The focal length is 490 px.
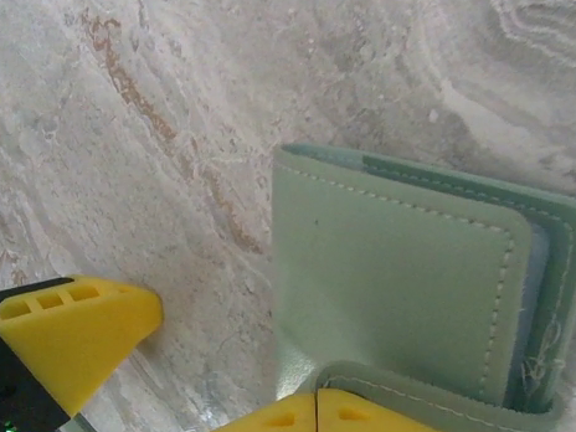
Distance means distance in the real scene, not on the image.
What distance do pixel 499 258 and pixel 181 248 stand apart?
13.7cm

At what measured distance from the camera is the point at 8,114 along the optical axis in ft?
0.877

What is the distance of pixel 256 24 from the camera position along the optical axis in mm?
144

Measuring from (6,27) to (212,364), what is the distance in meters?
0.195

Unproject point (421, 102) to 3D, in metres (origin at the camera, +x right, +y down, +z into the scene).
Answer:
(0.032, -0.027, 0.115)

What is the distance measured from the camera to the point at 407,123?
118mm

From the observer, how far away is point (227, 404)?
0.189 metres

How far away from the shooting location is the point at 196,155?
17.3cm

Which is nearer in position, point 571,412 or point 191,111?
point 571,412

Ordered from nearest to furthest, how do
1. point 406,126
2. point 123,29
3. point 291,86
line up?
1. point 406,126
2. point 291,86
3. point 123,29

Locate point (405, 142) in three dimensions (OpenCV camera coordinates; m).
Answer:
(0.029, -0.018, 0.120)

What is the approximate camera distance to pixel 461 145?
0.111 meters

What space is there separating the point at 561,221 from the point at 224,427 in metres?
0.066

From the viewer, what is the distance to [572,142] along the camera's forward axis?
3.76 inches

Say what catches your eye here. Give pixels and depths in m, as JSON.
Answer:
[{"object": "flat sage-green card holder", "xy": [409, 270], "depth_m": 0.085}, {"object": "grey marbled table", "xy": [98, 83], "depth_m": 0.204}]

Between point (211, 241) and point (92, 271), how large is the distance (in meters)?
0.095

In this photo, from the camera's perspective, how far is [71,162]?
0.762 feet

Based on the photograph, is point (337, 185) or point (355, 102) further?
point (355, 102)
